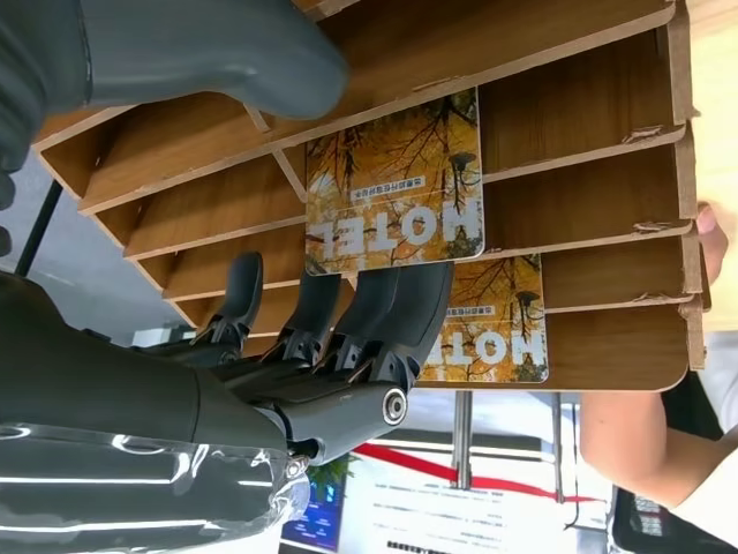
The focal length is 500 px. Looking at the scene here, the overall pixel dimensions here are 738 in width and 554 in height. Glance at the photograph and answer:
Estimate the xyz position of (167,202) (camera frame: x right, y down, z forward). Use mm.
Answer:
(-62, -23, 149)

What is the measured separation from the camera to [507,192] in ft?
0.360

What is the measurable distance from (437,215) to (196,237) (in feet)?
0.233

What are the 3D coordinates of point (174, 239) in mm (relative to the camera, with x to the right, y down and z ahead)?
(-56, -11, 139)

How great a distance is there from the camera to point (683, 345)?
0.374ft

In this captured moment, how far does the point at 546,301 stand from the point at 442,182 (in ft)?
0.128

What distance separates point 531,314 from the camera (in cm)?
11.4

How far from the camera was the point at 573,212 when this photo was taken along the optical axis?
10.1cm

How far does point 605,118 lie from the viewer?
0.284 ft

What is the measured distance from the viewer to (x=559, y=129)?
0.296ft

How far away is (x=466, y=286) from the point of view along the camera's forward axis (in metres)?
0.122

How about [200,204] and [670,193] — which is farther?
[200,204]

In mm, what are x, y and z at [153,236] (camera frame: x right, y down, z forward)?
(-65, -12, 146)

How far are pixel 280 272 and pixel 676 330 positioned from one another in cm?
10.0

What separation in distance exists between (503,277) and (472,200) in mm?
30

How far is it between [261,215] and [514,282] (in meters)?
0.063

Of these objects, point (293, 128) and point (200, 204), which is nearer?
point (293, 128)

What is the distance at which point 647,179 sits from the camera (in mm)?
96

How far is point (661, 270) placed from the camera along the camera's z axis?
4.13 inches
